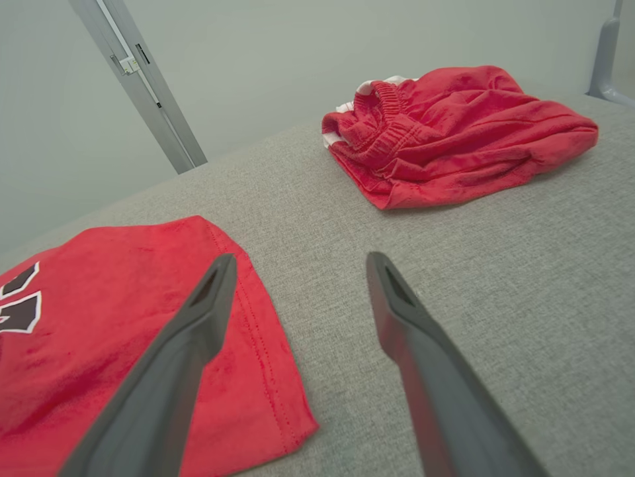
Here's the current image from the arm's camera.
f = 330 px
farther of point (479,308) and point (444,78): Point (444,78)
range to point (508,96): 248 millimetres
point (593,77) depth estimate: 819 millimetres
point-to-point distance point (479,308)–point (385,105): 175 millimetres
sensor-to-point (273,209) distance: 265 millimetres
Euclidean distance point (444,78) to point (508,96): 54 millimetres
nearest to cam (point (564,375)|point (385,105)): Point (564,375)
